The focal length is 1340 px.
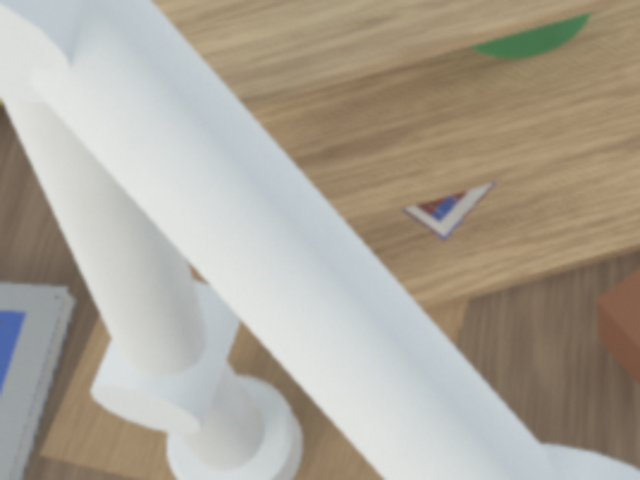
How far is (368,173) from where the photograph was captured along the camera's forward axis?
82.2 cm

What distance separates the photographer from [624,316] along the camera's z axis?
837 mm

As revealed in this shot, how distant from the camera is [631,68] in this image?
818 mm

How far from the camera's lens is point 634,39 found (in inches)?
32.61

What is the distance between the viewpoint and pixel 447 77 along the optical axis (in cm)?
84.4

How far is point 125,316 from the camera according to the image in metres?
0.665

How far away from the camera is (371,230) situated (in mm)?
965

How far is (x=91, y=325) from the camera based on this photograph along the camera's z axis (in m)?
0.990
